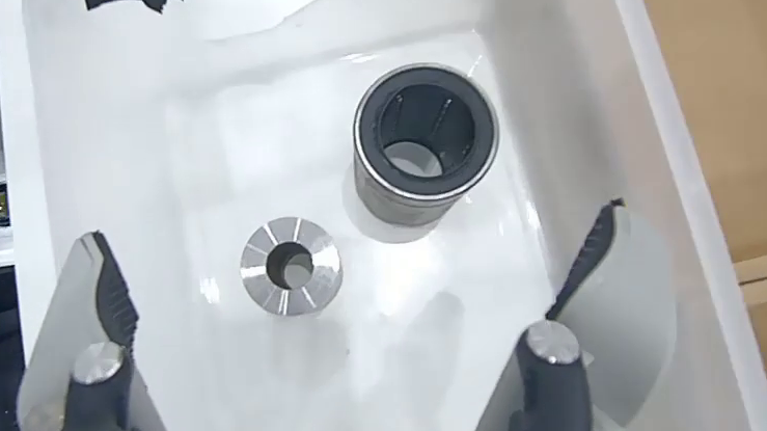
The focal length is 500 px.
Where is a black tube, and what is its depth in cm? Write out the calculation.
Pixel: (414, 194)
Edge pixels: (369, 90), (464, 193)
Size in the image = √((464 − 369)² + (193 − 90)²) = 140 px
Actual size ≈ 5.0 cm
Distance from the camera = focal length × actual size / size in the image = 500 × 5.0 / 140 = 17.9 cm
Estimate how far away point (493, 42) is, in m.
0.25
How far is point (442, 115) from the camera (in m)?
0.20
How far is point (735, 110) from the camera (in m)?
0.24
